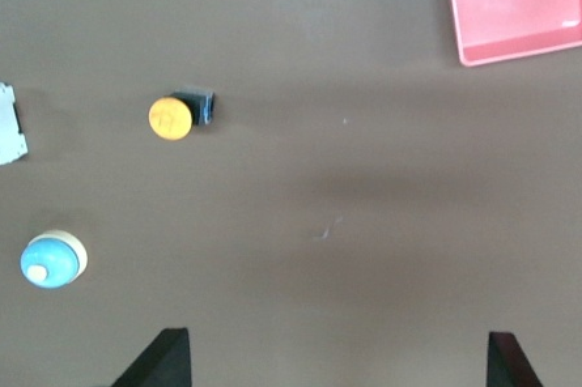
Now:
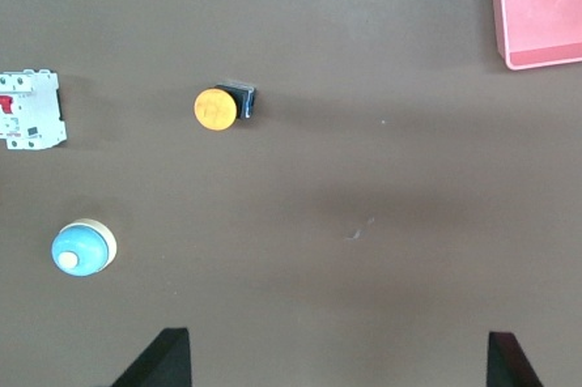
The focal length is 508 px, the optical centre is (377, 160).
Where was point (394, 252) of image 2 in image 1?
[364, 250]
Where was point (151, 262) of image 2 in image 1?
[122, 270]
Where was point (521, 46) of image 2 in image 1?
[476, 40]
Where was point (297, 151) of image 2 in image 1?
[260, 153]
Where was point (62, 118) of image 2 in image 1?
[21, 131]
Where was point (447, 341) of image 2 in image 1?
[422, 334]
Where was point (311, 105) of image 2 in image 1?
[272, 107]
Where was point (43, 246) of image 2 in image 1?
[12, 260]
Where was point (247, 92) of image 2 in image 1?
[205, 97]
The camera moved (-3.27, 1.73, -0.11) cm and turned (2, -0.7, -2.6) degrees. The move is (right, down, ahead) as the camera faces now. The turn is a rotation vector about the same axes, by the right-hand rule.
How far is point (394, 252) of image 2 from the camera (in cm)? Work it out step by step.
In image 1: (364, 250)
Lens distortion: small
Without the rotation = (364, 250) rotated by (-2, 0.7, 2.6) degrees = (366, 268)
Parallax in x = 366 - 394 = -28 px
Pixels from centre = 366 - 377 = -11 px
Depth = (focal length * move right - pixels from centre * move ahead) / parallax = (508 * (-3.27) - (-11) * (-0.11)) / (-28) = (-1661.16 - 1.21) / (-28) = -1662.37 / (-28) = 59.4 cm
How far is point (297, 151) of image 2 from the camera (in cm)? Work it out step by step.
In image 1: (260, 153)
Lens distortion: small
Without the rotation = (260, 153) rotated by (-2, 0.7, 2.6) degrees = (267, 166)
Parallax in x = 267 - 297 = -30 px
Pixels from centre = 267 - 377 = -110 px
Depth = (focal length * move right - pixels from centre * move ahead) / parallax = (508 * (-3.27) - (-110) * (-0.11)) / (-30) = (-1661.16 - 12.1) / (-30) = -1673.26 / (-30) = 55.8 cm
